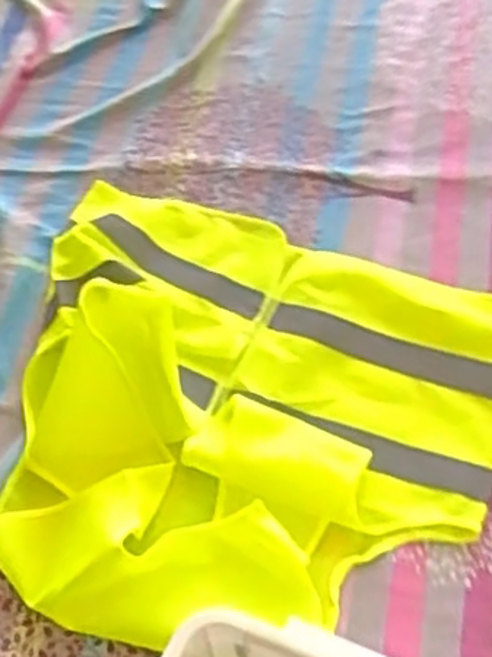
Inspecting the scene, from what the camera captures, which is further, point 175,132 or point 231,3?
point 231,3

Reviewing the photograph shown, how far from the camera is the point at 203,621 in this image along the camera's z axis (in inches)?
24.11

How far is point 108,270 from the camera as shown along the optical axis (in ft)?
2.944

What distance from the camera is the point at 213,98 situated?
1167mm

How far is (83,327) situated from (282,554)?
0.302m

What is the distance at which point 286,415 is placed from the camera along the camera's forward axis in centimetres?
88.3

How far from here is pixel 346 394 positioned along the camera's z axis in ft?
3.005

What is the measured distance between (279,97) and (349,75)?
9.9cm

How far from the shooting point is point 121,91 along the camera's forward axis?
118.2 cm

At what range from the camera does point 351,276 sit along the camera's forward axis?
0.993 metres

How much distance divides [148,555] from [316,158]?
1.821 feet

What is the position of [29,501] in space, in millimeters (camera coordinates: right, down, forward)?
(-212, 171, 856)

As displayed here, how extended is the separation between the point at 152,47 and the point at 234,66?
0.369 feet

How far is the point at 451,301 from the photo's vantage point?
38.10 inches

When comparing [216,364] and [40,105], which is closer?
[216,364]

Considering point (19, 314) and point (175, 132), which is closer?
point (19, 314)

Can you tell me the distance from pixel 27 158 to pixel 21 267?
18.3 cm

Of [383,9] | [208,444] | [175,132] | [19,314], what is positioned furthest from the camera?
[383,9]

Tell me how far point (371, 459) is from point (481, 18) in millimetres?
716

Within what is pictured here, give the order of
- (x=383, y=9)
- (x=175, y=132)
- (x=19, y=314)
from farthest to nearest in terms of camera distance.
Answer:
(x=383, y=9) > (x=175, y=132) > (x=19, y=314)

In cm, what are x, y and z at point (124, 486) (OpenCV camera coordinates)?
(-11.6, 15.2, 83.2)

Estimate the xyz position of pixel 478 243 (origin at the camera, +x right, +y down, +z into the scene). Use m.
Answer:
(0.268, -0.096, 1.036)

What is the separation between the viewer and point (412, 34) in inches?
49.00
